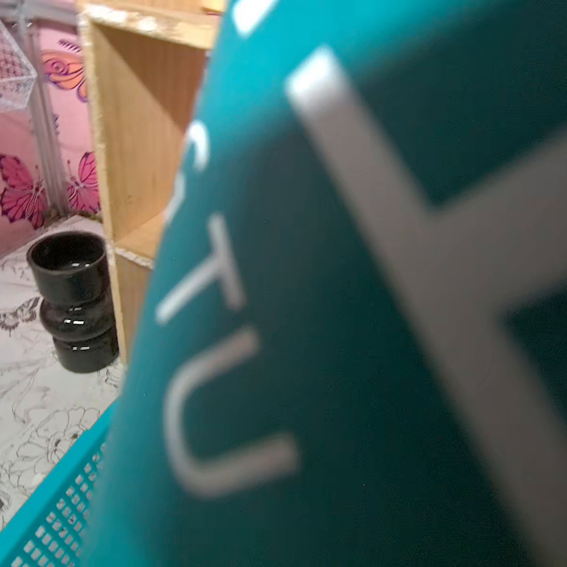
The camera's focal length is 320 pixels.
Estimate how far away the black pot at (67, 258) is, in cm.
43.3
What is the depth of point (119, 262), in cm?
39.4
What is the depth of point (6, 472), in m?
0.374
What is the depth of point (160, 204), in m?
0.435
